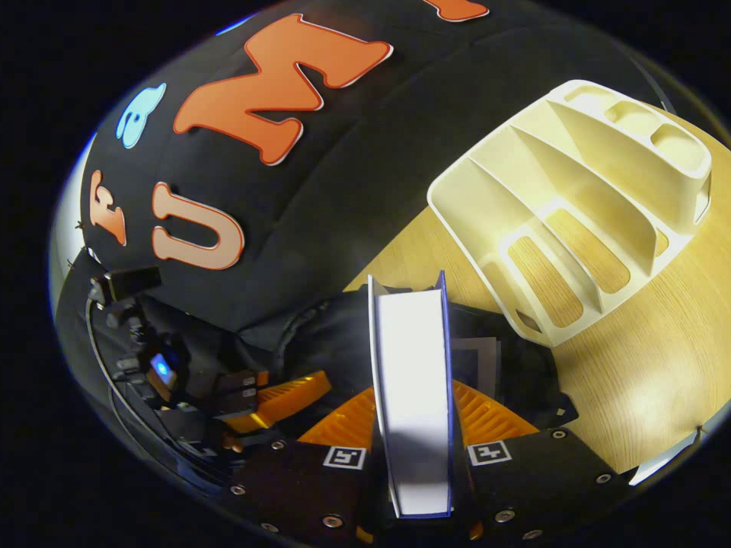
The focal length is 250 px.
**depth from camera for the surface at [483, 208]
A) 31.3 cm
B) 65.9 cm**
A

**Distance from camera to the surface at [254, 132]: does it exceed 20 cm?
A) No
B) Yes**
B

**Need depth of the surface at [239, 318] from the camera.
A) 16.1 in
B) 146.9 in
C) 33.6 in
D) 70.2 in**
C

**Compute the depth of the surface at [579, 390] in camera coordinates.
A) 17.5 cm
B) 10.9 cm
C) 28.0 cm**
A

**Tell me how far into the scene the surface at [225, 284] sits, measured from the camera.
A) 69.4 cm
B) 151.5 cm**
A

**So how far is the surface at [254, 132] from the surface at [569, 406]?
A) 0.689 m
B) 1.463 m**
A

